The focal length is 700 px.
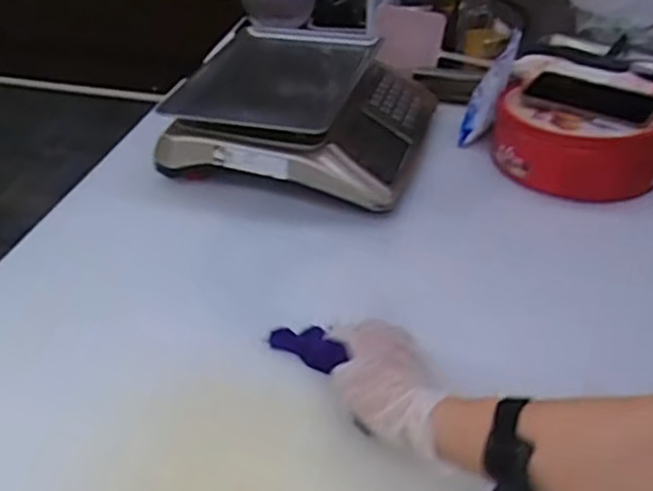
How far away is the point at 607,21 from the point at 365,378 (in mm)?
1058

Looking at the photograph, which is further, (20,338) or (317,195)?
(317,195)

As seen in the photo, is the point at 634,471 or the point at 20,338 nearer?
the point at 634,471

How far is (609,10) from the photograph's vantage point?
1.368m

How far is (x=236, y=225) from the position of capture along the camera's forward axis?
0.895 m

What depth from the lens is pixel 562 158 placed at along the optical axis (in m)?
0.934

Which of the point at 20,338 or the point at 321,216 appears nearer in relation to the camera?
the point at 20,338

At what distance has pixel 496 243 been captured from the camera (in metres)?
0.932

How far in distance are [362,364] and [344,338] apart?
0.223 feet

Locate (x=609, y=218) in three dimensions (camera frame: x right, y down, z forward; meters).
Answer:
(0.362, -0.036, 0.928)

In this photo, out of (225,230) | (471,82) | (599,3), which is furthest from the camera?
(599,3)

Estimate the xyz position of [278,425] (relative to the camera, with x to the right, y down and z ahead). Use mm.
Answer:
(-47, 173, 687)

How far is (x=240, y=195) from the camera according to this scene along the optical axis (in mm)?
935

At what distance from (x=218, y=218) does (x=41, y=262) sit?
226 millimetres

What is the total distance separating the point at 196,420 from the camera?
0.724 m

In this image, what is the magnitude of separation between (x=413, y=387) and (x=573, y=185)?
465 mm

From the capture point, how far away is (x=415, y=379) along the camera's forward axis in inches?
24.08

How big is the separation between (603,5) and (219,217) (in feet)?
3.043

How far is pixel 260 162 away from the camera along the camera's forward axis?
928 mm

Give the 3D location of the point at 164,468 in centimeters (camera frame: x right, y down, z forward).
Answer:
(-15.8, 21.7, 68.6)

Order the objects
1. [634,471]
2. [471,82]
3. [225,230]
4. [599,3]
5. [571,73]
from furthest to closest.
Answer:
[599,3]
[471,82]
[571,73]
[225,230]
[634,471]

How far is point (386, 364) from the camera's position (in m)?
0.619

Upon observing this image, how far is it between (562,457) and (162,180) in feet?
2.187
